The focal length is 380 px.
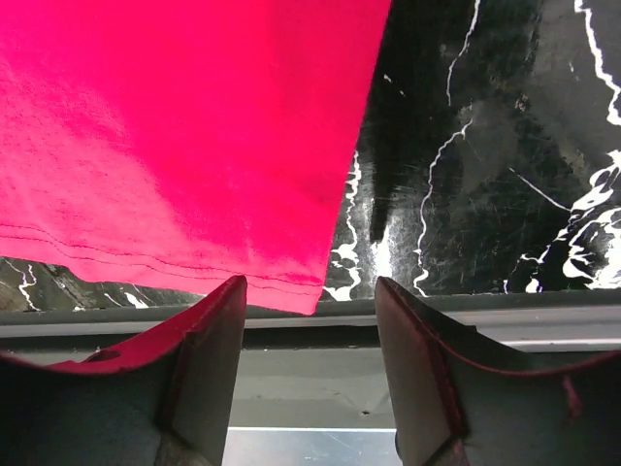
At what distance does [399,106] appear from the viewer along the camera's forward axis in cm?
11.1

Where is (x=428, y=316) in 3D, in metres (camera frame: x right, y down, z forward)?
(0.030, 0.021, 0.101)

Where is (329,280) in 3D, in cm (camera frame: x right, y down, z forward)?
(0.7, 1.9, 17.0)

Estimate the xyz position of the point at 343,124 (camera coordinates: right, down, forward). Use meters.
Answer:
(0.009, -0.034, 0.115)

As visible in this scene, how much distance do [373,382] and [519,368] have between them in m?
0.19

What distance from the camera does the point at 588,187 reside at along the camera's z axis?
0.13m

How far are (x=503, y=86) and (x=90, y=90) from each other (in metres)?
0.12

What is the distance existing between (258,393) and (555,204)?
21.2 cm

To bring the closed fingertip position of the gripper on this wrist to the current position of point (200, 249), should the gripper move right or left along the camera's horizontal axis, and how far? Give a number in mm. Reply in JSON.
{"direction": "left", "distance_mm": 46}

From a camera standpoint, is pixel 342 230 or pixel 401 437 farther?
pixel 342 230

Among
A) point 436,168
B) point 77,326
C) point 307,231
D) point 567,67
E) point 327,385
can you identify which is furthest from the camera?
point 327,385

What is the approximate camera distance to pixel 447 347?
80mm

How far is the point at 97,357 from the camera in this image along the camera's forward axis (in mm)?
74

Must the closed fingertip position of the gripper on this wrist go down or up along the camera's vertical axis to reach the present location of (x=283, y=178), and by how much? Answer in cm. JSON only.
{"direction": "up", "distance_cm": 4.0}

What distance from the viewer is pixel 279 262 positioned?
159 millimetres

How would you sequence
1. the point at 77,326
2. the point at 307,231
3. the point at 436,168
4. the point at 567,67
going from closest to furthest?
the point at 567,67, the point at 436,168, the point at 307,231, the point at 77,326

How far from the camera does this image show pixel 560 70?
0.10 meters

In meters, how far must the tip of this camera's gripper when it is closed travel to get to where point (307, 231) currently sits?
0.02

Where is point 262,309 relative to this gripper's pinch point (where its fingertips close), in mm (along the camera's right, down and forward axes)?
(-25, 18, 46)

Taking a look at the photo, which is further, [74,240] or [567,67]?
[74,240]

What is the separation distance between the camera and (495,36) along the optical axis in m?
0.10

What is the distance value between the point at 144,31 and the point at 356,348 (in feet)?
0.57

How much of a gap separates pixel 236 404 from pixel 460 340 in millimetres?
230

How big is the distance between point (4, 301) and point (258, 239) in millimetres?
156

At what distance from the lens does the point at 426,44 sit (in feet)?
0.32

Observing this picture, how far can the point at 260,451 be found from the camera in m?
0.35

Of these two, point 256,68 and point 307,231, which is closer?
point 256,68
